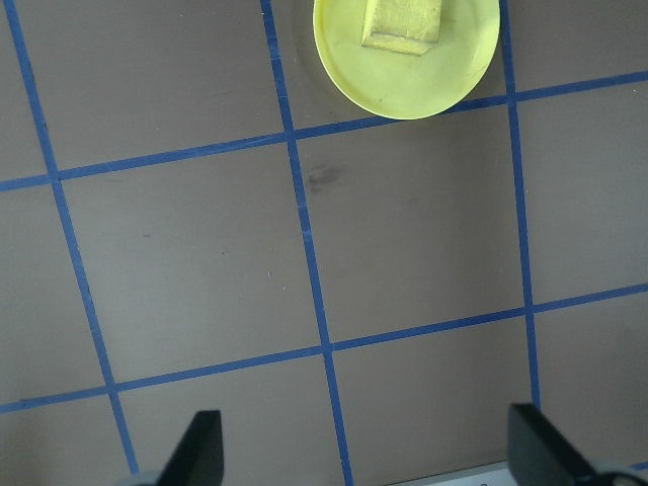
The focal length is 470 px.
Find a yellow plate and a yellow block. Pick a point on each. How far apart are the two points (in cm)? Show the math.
Yellow plate: pixel (401, 86), depth ≈ 48.2 cm
Yellow block: pixel (399, 25), depth ≈ 41.7 cm
Difference across the image ≈ 3.5 cm
Depth difference = 48.2 − 41.7 = 6.5 cm
Straight-line distance = √(difference across the image² + depth difference²) = √(3.5² + 6.5²) = 7.4 cm
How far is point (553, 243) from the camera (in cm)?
53.1
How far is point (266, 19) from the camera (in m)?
0.464
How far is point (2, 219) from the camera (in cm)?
48.1
